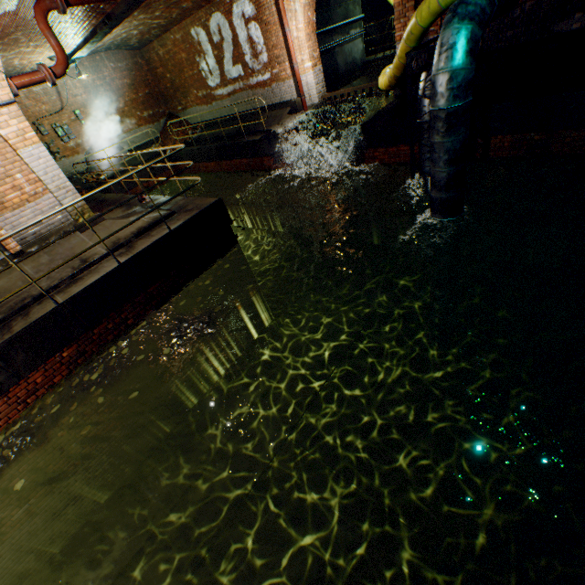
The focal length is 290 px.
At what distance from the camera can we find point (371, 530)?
5727 millimetres

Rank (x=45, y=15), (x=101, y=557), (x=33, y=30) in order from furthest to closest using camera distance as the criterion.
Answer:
1. (x=33, y=30)
2. (x=101, y=557)
3. (x=45, y=15)

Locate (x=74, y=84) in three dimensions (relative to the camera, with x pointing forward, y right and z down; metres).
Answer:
(13.86, -10.33, -9.85)

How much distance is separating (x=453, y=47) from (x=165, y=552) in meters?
10.7

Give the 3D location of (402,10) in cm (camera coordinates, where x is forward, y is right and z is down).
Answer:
(812, 306, -783)

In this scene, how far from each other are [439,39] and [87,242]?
25.6 feet

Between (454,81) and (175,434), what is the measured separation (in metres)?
9.32

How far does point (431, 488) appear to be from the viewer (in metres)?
6.03

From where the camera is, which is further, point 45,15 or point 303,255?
point 303,255

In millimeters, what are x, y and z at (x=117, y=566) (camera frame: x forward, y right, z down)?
(6156, -3684, 5762)

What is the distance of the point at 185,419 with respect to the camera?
7773 millimetres

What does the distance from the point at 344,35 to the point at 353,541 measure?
689 inches

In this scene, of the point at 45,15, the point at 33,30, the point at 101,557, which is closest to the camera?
the point at 45,15

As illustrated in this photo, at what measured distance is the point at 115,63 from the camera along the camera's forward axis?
1485 centimetres

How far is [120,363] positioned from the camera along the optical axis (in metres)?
6.28

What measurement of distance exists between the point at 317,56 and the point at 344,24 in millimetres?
3145

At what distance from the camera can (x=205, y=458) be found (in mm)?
7371

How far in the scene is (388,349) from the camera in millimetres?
8844

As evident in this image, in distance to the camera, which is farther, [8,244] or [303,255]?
[303,255]

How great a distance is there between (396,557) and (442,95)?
7.99m

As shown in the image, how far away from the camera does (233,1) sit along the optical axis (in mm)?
10875

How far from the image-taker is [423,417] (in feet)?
23.5
